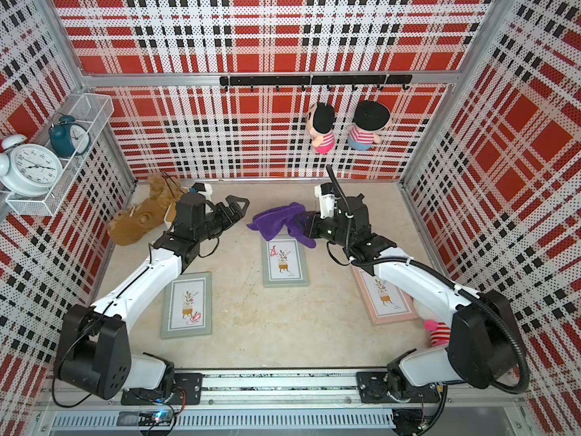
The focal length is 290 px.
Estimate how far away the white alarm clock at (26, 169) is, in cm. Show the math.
Actual size ≈ 12.2 cm
Endpoints: (13, 193), (39, 145)
Size in the image = √((39 − 13)² + (193 − 145)²) = 55 px
Depth = focal length × actual size / size in the image = 290 × 12.2 / 55 = 64.3 cm
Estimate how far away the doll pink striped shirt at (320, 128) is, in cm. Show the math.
Actual size ≈ 17.7 cm
Endpoints: (319, 102), (321, 154)
Size in the image = √((321 − 319)² + (154 − 102)²) = 52 px
Depth = focal length × actual size / size in the image = 290 × 17.7 / 52 = 98.7 cm
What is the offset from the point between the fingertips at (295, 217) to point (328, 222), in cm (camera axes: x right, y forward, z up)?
7.0, -10.6, -1.0
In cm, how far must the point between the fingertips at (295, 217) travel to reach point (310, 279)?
24.2
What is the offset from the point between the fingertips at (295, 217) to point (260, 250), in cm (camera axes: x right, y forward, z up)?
-9.9, 18.5, -12.3
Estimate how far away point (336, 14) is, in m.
0.80
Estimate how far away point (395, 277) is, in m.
0.56
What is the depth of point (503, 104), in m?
0.79
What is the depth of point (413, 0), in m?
0.77
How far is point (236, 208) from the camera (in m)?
0.73
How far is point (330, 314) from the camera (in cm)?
87.8
